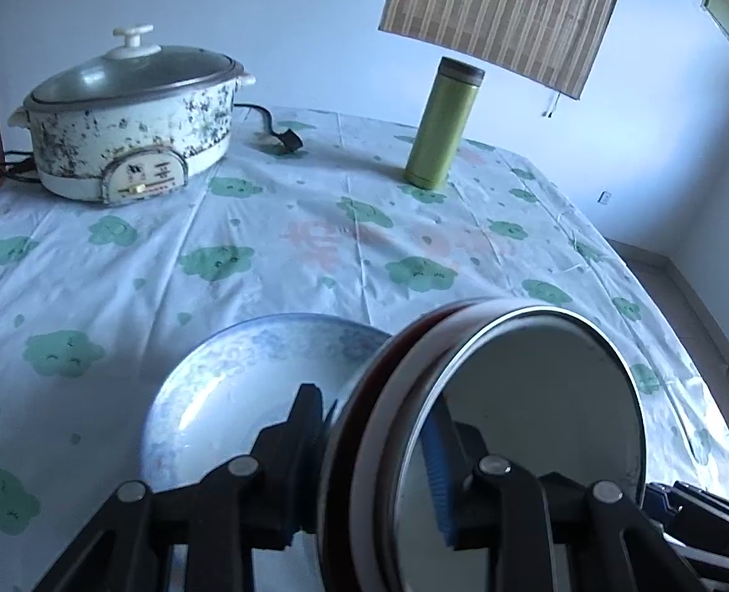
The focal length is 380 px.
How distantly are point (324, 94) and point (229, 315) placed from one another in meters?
1.671

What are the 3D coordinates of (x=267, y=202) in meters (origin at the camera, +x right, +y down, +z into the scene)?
(-0.105, -0.101, 0.393)

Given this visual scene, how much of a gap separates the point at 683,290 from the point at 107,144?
12.150 feet

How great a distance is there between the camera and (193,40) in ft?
4.313

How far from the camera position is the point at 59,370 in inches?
7.77

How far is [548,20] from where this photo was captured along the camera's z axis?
54.11 inches

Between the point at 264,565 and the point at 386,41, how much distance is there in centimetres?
186.5

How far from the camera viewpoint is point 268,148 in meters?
0.491

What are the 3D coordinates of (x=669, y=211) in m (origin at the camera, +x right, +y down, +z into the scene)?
(2.448, -0.688, 2.258)

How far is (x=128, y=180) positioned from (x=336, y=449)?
363 mm

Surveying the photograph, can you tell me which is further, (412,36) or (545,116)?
(545,116)

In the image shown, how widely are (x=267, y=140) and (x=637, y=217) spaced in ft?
9.391

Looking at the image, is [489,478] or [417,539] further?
[417,539]

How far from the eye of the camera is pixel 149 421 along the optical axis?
0.490ft

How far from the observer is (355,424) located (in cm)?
8.1

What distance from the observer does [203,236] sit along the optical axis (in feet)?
1.090

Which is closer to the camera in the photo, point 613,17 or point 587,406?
point 587,406

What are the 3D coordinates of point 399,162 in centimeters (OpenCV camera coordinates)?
(5.3, -20.4, 55.4)

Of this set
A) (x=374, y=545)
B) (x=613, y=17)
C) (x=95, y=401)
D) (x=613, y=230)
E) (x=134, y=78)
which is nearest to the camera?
(x=374, y=545)

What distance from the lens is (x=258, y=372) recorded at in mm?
212

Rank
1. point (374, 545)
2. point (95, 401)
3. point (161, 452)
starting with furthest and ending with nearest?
point (95, 401) → point (161, 452) → point (374, 545)

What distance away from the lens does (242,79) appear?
1.361 ft

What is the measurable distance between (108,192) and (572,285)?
1.782ft
